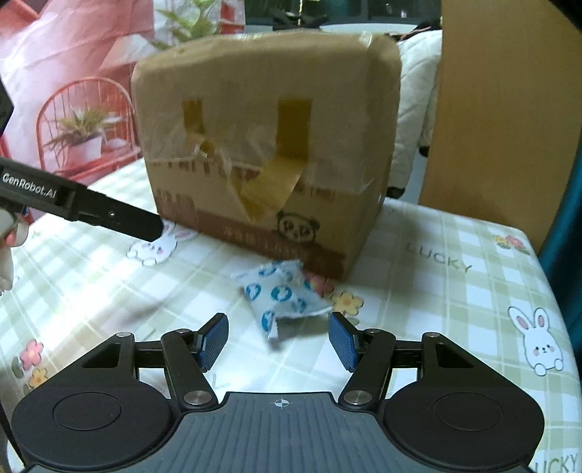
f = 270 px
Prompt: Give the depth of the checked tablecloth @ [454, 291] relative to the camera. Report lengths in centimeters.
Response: The z-distance from the camera to the checked tablecloth @ [454, 291] is 25.2 centimetres.

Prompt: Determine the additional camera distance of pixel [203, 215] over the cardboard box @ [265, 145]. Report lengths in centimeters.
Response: Along the optical axis, pixel [203, 215] is offset behind the cardboard box @ [265, 145] by 10.5 centimetres.

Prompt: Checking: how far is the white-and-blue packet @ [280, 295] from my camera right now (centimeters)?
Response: The estimated depth of the white-and-blue packet @ [280, 295] from the camera is 21.7 centimetres.

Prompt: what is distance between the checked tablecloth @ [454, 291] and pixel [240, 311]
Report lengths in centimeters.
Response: Measured in 3D, the distance from the checked tablecloth @ [454, 291] to pixel [240, 311] is 22.8 centimetres.

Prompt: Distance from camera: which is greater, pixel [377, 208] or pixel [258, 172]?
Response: Of the pair pixel [377, 208] and pixel [258, 172], the one farther out is pixel [377, 208].

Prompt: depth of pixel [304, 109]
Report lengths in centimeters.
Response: The z-distance from the camera to pixel [304, 109] is 18.5 centimetres.

